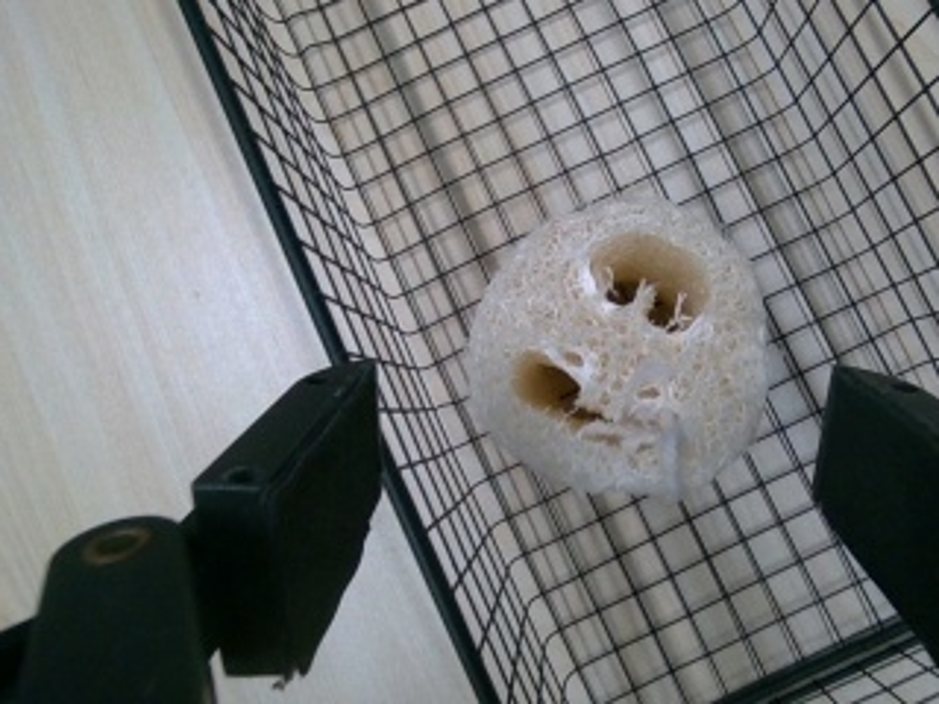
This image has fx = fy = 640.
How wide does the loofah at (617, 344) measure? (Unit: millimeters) Close to 57 millimeters.
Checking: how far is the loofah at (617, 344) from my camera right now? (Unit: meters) The camera is 0.12 meters from the loofah at (617, 344).
